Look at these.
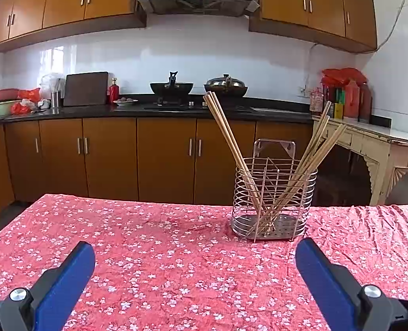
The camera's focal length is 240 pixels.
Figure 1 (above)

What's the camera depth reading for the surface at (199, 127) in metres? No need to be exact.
1.5m
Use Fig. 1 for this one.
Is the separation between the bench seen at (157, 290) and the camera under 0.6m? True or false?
true
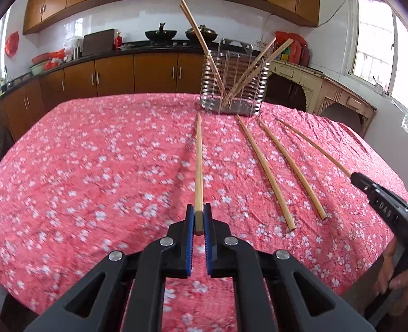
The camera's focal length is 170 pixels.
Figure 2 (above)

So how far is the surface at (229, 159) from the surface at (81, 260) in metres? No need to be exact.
0.2m
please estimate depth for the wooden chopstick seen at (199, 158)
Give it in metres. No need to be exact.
0.2m
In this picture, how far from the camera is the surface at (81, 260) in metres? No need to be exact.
0.1m
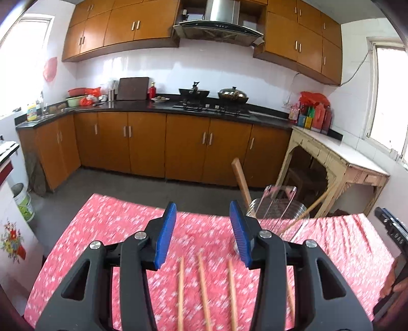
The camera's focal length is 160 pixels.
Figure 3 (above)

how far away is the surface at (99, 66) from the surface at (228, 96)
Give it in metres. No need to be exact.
1.8m
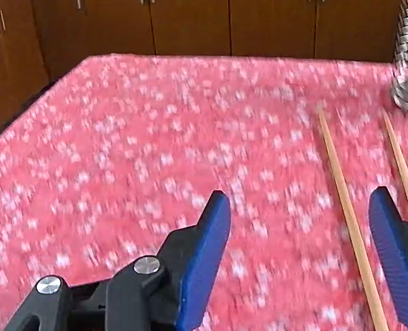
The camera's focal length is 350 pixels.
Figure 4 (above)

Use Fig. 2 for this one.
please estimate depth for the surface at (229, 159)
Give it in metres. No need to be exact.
0.2m
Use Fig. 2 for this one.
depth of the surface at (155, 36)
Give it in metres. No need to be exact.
1.1m
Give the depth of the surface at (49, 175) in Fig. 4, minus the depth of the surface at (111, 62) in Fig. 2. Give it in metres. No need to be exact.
-0.7m
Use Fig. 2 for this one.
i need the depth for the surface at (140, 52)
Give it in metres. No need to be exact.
1.1m
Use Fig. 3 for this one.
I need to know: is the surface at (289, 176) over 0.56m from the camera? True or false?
true
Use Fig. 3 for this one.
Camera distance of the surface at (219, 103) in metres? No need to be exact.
1.6m
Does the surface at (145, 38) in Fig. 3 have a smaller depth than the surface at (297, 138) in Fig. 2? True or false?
false
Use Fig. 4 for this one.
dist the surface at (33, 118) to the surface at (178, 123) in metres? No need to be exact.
0.2m
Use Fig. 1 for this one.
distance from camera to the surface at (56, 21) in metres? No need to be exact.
1.4m
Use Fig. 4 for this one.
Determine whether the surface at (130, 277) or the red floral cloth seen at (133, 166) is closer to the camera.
the surface at (130, 277)
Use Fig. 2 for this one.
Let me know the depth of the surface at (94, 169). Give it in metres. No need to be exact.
0.2m
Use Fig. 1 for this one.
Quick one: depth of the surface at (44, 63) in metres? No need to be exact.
1.8m
